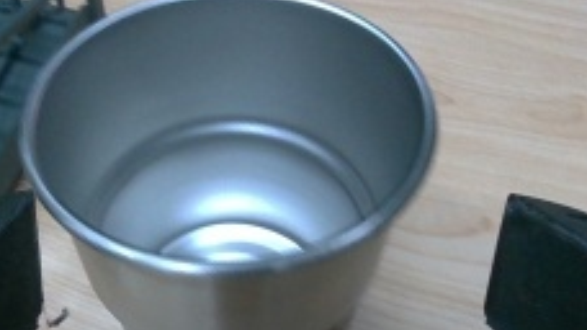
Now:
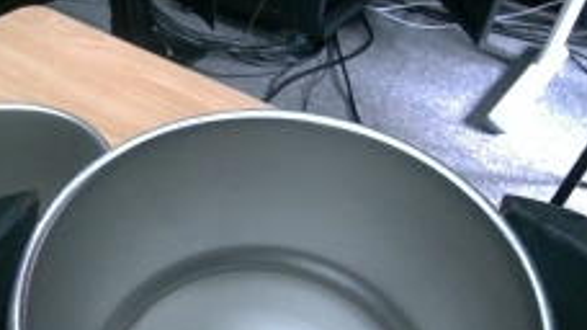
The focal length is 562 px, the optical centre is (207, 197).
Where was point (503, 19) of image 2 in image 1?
out of view
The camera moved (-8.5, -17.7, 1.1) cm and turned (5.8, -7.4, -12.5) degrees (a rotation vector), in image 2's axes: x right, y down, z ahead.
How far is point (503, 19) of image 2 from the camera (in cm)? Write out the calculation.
In image 1: out of view, so can't triangulate
Depth by eye ≈ 183.5 cm
